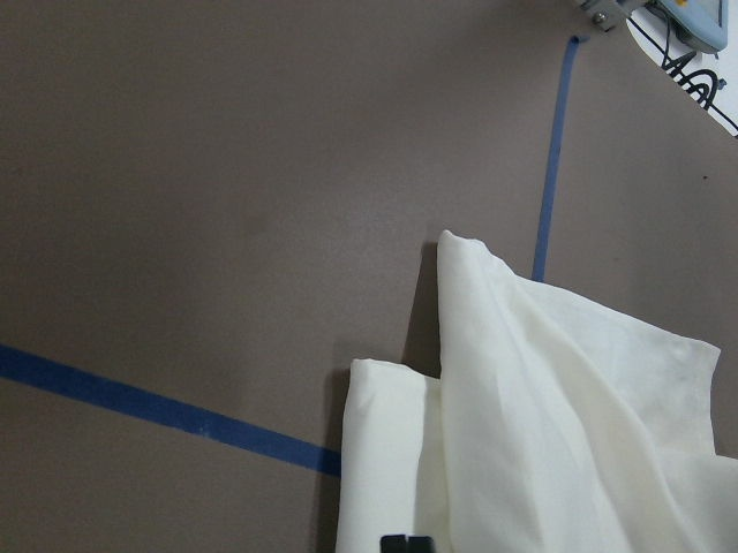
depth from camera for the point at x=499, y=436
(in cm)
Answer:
About 25.4 cm.
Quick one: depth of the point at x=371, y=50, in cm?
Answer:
About 30.1 cm.
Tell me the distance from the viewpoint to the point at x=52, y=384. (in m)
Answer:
About 0.188 m.
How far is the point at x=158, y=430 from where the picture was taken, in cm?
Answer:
About 20.3 cm.
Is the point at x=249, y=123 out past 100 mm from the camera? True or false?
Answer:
True.
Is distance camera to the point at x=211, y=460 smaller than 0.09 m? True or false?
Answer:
False.
